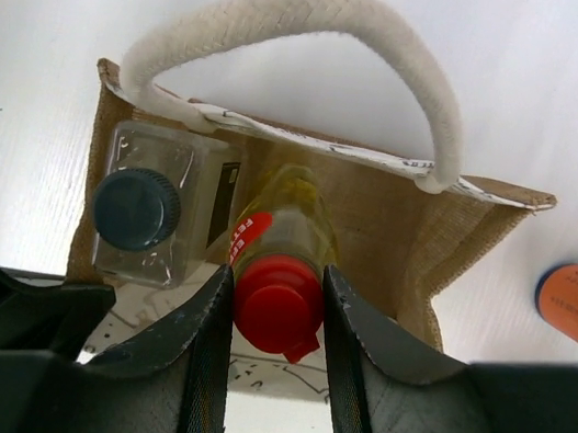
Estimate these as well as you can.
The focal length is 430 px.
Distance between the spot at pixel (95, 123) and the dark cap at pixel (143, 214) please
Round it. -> They're about 5 cm apart.
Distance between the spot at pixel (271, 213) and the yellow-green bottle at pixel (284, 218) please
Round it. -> They're about 1 cm apart.
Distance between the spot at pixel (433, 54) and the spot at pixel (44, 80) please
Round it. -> They're about 32 cm apart.
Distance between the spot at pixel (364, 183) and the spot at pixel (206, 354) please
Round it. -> They're about 28 cm apart.
